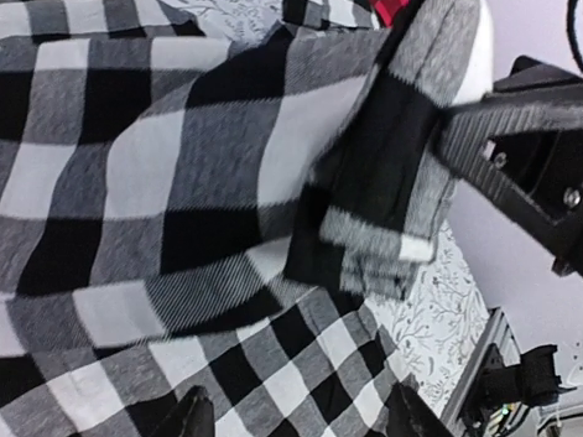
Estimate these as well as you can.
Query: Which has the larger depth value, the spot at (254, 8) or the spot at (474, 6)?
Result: The spot at (254, 8).
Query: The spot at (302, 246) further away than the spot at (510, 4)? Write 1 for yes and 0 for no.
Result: 0
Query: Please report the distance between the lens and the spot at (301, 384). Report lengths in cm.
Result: About 36.4 cm.
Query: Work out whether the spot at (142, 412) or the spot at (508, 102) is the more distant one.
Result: The spot at (142, 412).
